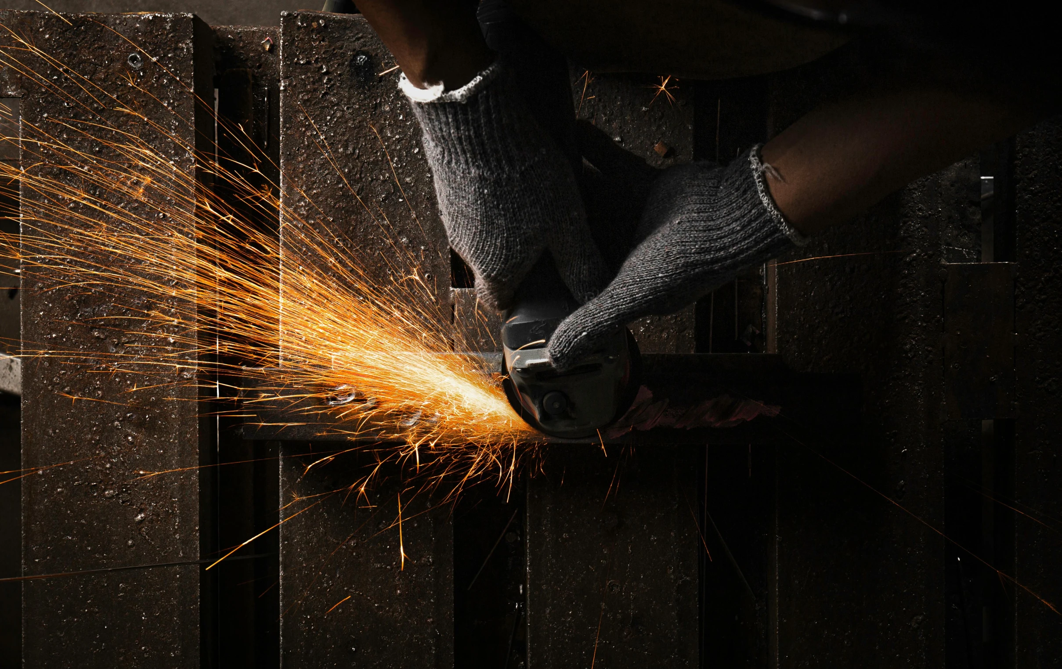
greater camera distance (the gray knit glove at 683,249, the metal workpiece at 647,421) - The metal workpiece
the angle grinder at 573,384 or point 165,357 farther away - Point 165,357
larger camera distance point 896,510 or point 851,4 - Point 896,510
